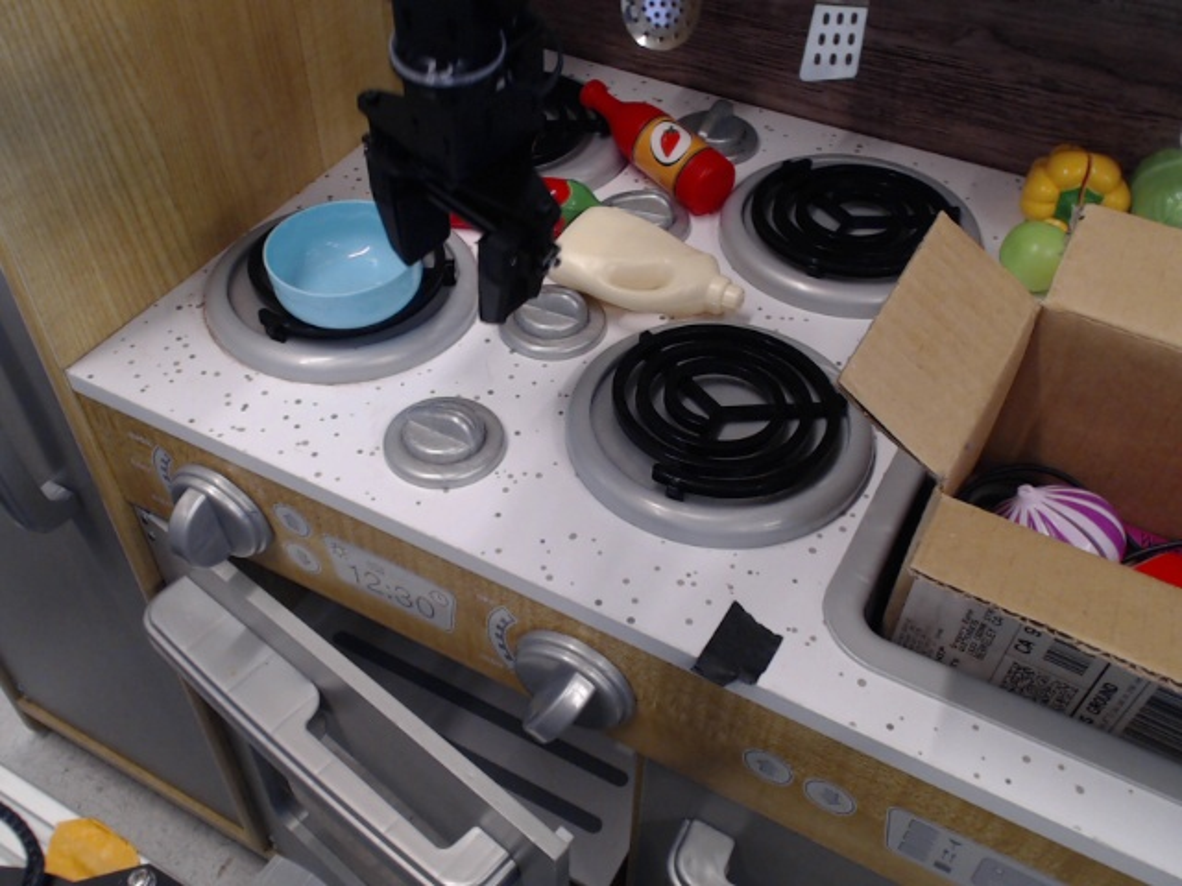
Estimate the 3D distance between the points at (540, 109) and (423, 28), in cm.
6.7
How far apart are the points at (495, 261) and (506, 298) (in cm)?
2.1
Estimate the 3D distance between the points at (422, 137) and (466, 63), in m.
0.04
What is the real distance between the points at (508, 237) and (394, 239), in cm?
7.6
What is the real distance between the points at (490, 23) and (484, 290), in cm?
10.7
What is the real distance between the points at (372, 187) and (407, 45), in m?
0.09
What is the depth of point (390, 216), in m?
0.46
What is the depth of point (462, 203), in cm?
43.3
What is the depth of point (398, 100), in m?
0.44
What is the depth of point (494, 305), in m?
0.45
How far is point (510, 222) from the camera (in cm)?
41.8
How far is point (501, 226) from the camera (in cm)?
42.1
